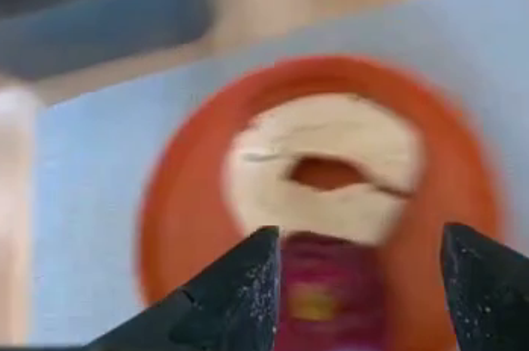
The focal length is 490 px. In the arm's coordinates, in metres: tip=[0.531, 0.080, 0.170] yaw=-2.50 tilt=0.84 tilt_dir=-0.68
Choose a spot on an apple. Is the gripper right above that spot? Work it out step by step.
Apple: pixel (329, 310)
Going straight down, the gripper lands at: (413, 335)
Error right in the picture ~ -0.027 m
Error up in the picture ~ 0.003 m
Picture right, in the arm's axes = (cos(yaw), sin(yaw)) = (cos(-2.50), sin(-2.50)) = (-0.801, -0.598)
Picture up, in the arm's axes = (-sin(yaw), cos(yaw)) = (0.598, -0.801)
Move = error right * picture right + error up * picture up = -0.027 * (-0.801, -0.598) + 0.003 * (0.598, -0.801) = (0.023, 0.014) m
New position = tip + move = (0.531, 0.080) + (0.023, 0.014) = (0.554, 0.094) m
Length of the move = sqrt(0.023**2 + 0.014**2) = 0.027 m
Lined up (within 0.02 m)? 0.027 >= 0.02, so no
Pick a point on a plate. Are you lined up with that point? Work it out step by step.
Plate: pixel (176, 186)
Going straight down, the gripper lands at: (413, 335)
Error right in the picture ~ -0.133 m
Error up in the picture ~ 0.089 m
Picture right, in the arm's axes = (cos(yaw), sin(yaw)) = (cos(-2.50), sin(-2.50)) = (-0.801, -0.598)
Picture up, in the arm's axes = (-sin(yaw), cos(yaw)) = (0.598, -0.801)
Move = error right * picture right + error up * picture up = -0.133 * (-0.801, -0.598) + 0.089 * (0.598, -0.801) = (0.160, 0.008) m
New position = tip + move = (0.531, 0.080) + (0.160, 0.008) = (0.691, 0.088) m
Length of the move = sqrt(0.160**2 + 0.008**2) = 0.160 m
Lined up (within 0.02 m)? 0.160 >= 0.02, so no
